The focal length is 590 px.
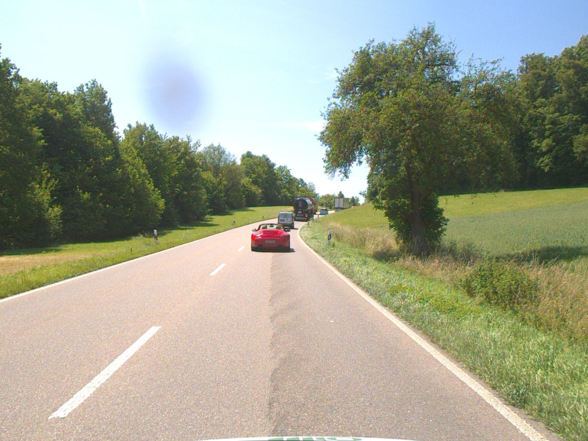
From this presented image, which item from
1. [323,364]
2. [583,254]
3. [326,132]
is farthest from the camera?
[326,132]

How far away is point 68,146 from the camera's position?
7186 cm

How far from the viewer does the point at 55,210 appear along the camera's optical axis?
2317 inches

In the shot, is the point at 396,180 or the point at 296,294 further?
the point at 396,180

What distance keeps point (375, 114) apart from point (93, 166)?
2156 inches

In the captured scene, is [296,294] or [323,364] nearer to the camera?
[323,364]

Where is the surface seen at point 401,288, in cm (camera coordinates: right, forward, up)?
(200, 1106, -121)

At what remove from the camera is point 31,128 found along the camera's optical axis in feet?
189

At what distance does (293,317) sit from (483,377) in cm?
389

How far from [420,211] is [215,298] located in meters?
19.3

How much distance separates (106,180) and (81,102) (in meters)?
12.6

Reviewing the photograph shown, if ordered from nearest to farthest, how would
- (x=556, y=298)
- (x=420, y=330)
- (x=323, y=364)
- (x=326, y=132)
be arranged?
(x=323, y=364) → (x=420, y=330) → (x=556, y=298) → (x=326, y=132)

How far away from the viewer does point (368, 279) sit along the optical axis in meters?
13.4

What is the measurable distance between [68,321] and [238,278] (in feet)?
21.9

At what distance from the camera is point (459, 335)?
24.4 feet

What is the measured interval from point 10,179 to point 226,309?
46354 millimetres

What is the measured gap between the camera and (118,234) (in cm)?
7960

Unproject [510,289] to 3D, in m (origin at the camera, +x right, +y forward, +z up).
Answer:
(4.91, 13.54, -1.50)

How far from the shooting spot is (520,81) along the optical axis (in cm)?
2912

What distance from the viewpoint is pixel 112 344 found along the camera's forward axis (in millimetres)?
7376

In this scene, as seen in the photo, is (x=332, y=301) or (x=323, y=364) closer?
(x=323, y=364)

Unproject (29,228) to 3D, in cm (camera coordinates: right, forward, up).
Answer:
(-2619, 5822, -71)

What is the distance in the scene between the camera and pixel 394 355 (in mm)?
6617
